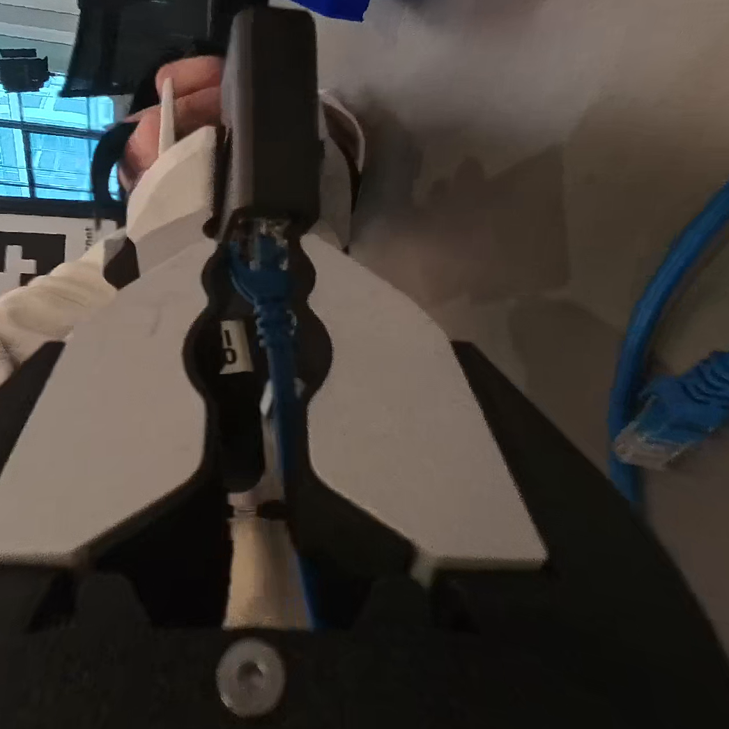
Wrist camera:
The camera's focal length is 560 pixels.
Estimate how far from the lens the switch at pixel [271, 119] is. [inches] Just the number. 4.7
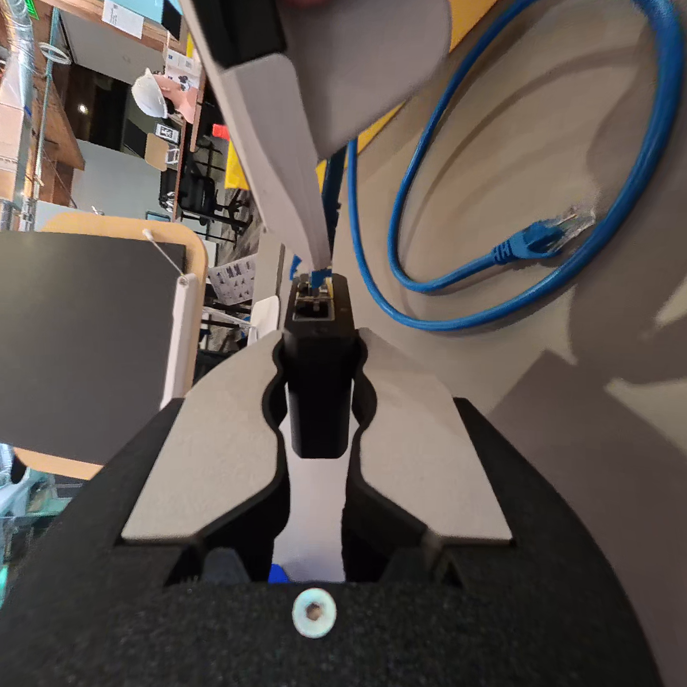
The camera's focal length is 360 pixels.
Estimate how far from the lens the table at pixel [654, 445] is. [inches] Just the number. 4.7
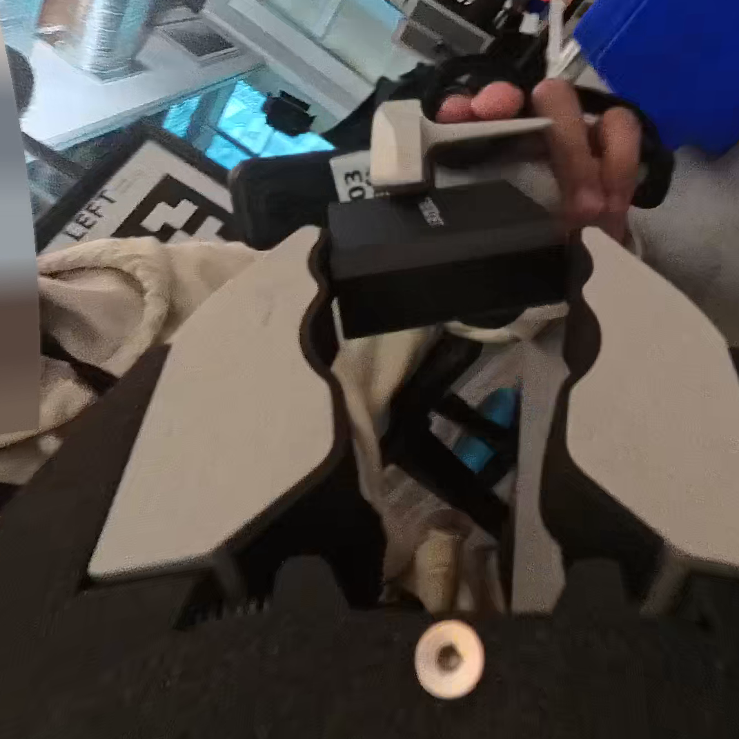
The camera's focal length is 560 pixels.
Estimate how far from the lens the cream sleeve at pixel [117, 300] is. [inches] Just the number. 16.5
